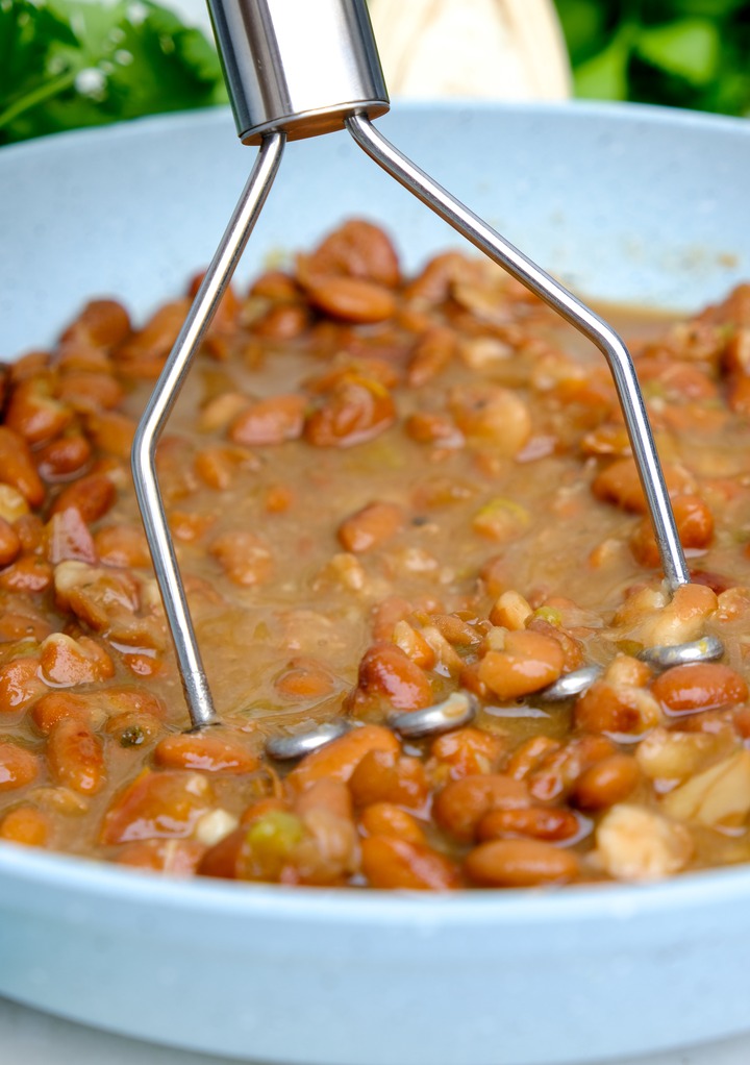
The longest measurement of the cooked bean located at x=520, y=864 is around 0.6 inches.
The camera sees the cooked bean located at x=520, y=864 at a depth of 9.8 inches.
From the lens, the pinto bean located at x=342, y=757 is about 10.6 inches away.
